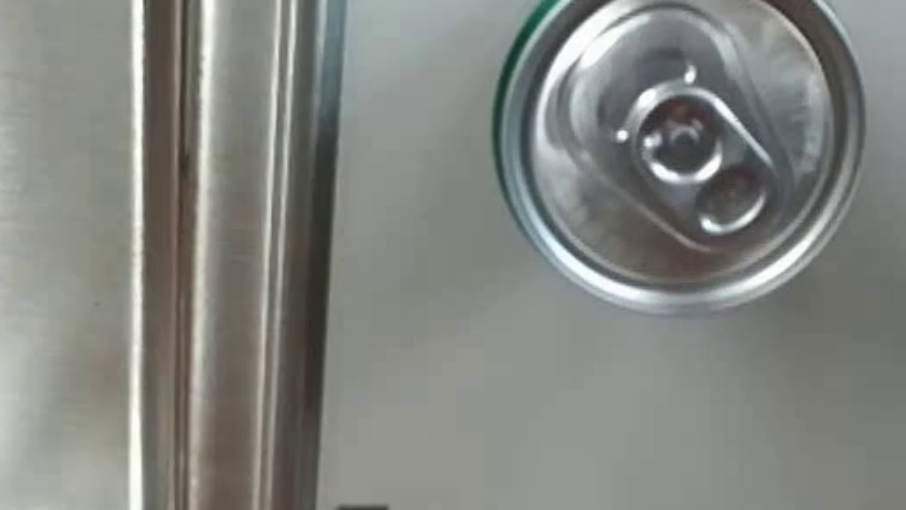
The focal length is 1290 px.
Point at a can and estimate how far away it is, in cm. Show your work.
Position in the image: (675, 103)
Opposite edges: (494, 123), (862, 123)
Size in pixels = 862 - 494 = 368 px
True size ≈ 7.8 cm
Depth = focal length * true size / size in pixels = 1290 * 7.8 / 368 = 27.3 cm
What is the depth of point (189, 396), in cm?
32.5
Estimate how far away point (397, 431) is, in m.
0.326
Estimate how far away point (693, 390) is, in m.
0.319
